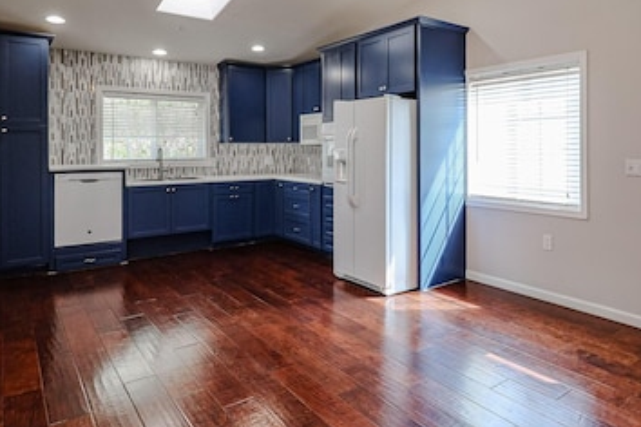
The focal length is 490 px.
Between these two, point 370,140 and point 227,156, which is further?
point 227,156

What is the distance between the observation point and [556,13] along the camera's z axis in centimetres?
345

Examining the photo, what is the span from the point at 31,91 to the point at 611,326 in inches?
224

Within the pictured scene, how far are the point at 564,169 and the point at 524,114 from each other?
0.59 metres

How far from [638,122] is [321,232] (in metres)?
3.64

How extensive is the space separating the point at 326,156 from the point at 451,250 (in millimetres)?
1952

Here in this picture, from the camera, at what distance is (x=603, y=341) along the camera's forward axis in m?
3.08

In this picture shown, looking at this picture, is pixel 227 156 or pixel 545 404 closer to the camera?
pixel 545 404

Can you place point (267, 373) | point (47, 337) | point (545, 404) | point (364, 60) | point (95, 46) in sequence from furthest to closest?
point (95, 46) > point (364, 60) > point (47, 337) > point (267, 373) > point (545, 404)

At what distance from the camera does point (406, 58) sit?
418 cm

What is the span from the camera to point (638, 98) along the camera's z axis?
3020 millimetres

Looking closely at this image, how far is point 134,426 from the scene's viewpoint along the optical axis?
8.58 feet

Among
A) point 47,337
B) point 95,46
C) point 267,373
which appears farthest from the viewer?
point 95,46

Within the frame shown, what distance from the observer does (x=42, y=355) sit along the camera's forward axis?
140 inches

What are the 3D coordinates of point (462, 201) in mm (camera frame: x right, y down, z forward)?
(1350, -112, 4511)

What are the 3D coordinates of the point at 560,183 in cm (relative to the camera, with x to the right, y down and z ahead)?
(191, -23, 365)

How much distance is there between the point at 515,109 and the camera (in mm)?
3944

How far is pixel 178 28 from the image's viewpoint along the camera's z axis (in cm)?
560

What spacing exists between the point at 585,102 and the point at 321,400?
2700 millimetres

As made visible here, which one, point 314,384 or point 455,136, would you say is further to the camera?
point 455,136

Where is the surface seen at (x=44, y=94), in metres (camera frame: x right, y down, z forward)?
(-2.71, -1.24, 5.48)

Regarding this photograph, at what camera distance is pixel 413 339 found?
3348mm

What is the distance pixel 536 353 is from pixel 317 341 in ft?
4.58
